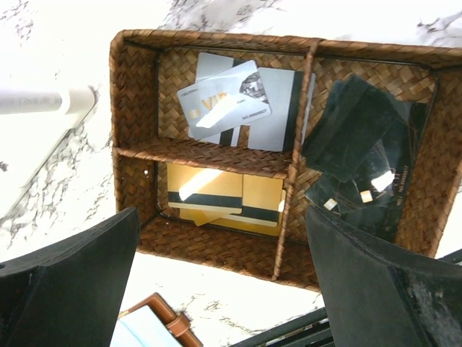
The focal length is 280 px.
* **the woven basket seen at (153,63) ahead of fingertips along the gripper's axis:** 182mm.
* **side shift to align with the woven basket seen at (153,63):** Left by 71mm.
